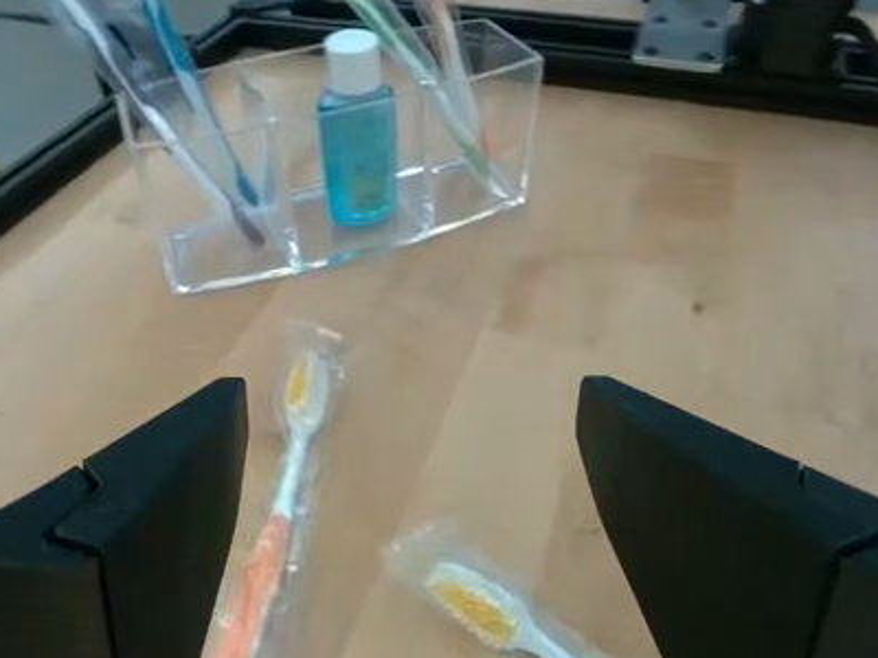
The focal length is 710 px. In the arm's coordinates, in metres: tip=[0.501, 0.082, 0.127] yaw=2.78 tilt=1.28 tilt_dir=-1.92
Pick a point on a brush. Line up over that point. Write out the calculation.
Brush: at (473, 597)
Where the gripper would land: below the image
Offset right in the image ≈ 0.021 m
Offset up in the image ≈ 0.032 m
Image right, in the arm's axes = (cos(yaw), sin(yaw)) = (cos(2.78), sin(2.78)) = (-0.935, 0.354)
Image up, in the arm's axes = (-sin(yaw), cos(yaw)) = (-0.354, -0.935)
Move = offset right × image right + offset up × image up = 0.021 × (-0.935, 0.354) + 0.032 × (-0.354, -0.935) = (-0.031, -0.022) m
Goal = tip + move = (0.501, 0.082) + (-0.031, -0.022) = (0.470, 0.060) m
Distance to move = √((-0.031)² + (-0.022)²) = 0.038 m
Already lined up (within 0.02 m)? 0.038 ≥ 0.02, so no
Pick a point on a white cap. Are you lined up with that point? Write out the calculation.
White cap: at (350, 47)
Where the gripper would land: below the image
Offset right in the image ≈ -0.008 m
Offset up in the image ≈ 0.218 m
Image right, in the arm's axes = (cos(yaw), sin(yaw)) = (cos(2.78), sin(2.78)) = (-0.935, 0.354)
Image up, in the arm's axes = (-sin(yaw), cos(yaw)) = (-0.354, -0.935)
Move = offset right × image right + offset up × image up = -0.008 × (-0.935, 0.354) + 0.218 × (-0.354, -0.935) = (-0.070, -0.207) m
Goal = tip + move = (0.501, 0.082) + (-0.070, -0.207) = (0.431, -0.125) m
Distance to move = √((-0.070)² + (-0.207)²) = 0.219 m
Lined up (within 0.02 m)? 0.219 ≥ 0.02, so no
